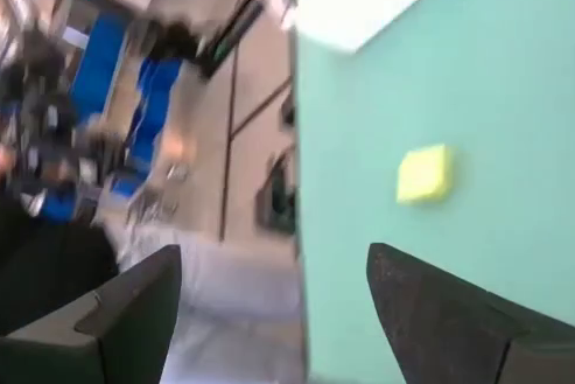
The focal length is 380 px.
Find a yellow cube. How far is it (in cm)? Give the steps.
Pixel: (423, 175)
Edges: (426, 146), (426, 203)
Span in pixels = 203 - 146 = 57 px
True span ≈ 4.0 cm
Depth = focal length × true span / span in pixels = 380 × 4.0 / 57 = 26.7 cm
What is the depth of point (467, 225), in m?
0.24
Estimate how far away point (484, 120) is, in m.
0.25
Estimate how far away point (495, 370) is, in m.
0.06
